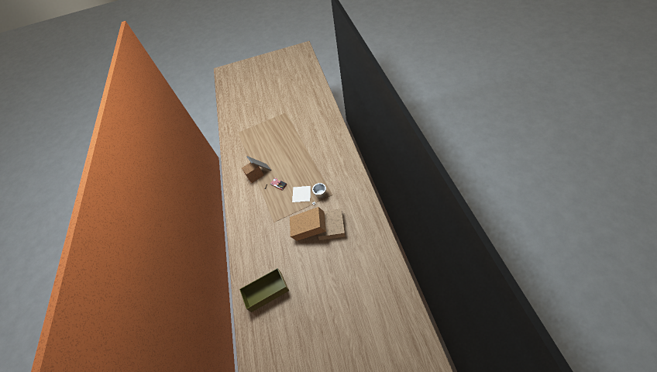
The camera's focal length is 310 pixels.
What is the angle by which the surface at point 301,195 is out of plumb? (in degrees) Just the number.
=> 90
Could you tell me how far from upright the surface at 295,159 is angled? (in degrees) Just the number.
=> 90
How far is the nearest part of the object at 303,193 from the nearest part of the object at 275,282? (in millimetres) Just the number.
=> 274
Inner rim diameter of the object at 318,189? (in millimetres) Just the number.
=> 46
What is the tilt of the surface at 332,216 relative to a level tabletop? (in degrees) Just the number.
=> 0
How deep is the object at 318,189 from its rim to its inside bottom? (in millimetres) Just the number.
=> 35
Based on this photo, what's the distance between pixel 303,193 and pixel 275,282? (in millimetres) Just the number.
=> 353
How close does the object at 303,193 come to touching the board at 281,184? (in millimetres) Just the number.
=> 31
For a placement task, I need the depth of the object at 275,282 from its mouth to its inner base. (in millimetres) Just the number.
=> 44
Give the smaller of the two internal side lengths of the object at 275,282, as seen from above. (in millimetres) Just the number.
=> 67
